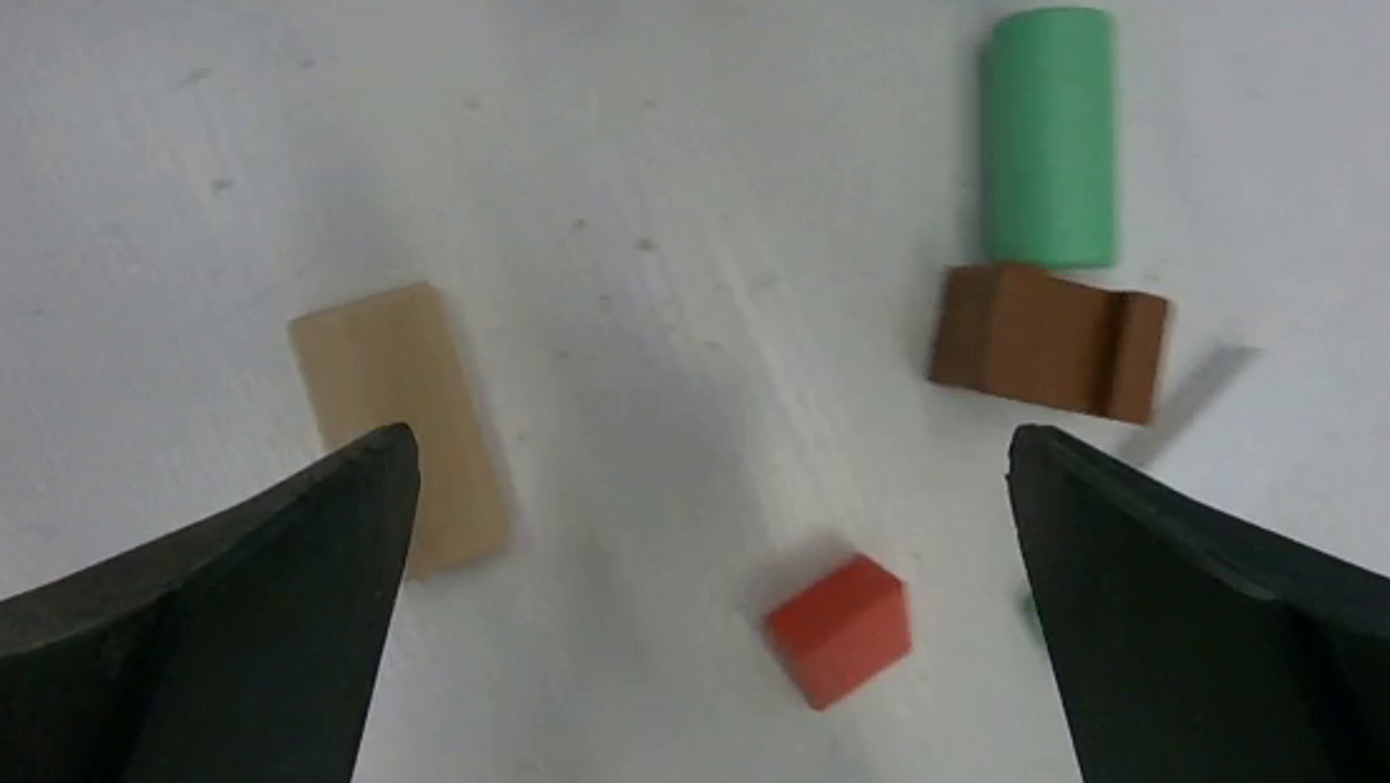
What width must the gripper clear to close on the notched brown block at column 1026, row 333?
A) 4.8 cm
B) 2.8 cm
C) 8.2 cm
B) 2.8 cm
how wide is the green cylinder, more than 1.6 cm?
A) Yes
B) No
A) Yes
What is the true length of the green cylinder, not its size in pixels?
A) 1.4 cm
B) 6.0 cm
C) 2.9 cm
B) 6.0 cm
